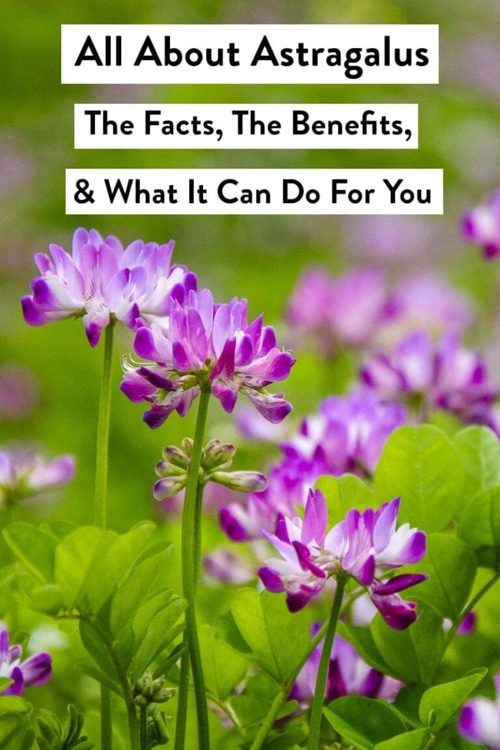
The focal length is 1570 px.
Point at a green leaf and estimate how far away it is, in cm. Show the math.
Position in the image: (421, 476)
Edges: (404, 427), (440, 530)
Size in the image = sqrt((440 - 404)**2 + (530 - 427)**2) = 109 px
Actual size ~ 2.0 cm
Depth = focal length * actual size / size in the image = 1570 * 2.0 / 109 = 28.8 cm
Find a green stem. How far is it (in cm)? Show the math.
Position in the image: (103, 433)
Edges: (99, 528), (112, 322)
Size in the image = sqrt((112 - 99)**2 + (528 - 322)**2) = 206 px
Actual size ~ 3.4 cm
Depth = focal length * actual size / size in the image = 1570 * 3.4 / 206 = 25.9 cm
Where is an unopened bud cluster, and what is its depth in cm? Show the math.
Position in the image: (207, 469)
Edges: (156, 468), (262, 474)
Size in the image = sqrt((262 - 156)**2 + (474 - 468)**2) = 106 px
Actual size ~ 1.8 cm
Depth = focal length * actual size / size in the image = 1570 * 1.8 / 106 = 26.7 cm
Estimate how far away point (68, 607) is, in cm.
24.7
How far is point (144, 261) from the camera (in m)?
0.270
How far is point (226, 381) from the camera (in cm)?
25.7
